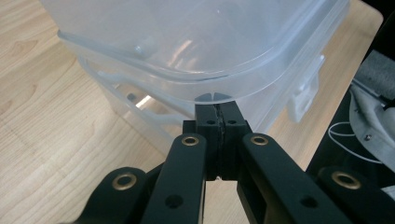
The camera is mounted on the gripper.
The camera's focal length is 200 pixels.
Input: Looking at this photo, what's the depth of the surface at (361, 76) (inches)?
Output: around 48.8 in
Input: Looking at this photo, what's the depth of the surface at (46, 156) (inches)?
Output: around 9.4 in
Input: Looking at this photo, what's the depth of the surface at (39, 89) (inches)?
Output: around 10.6 in
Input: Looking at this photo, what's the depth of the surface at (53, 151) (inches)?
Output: around 9.5 in
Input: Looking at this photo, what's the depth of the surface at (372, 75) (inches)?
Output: around 49.5 in
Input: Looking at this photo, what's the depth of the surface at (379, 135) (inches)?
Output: around 11.7 in
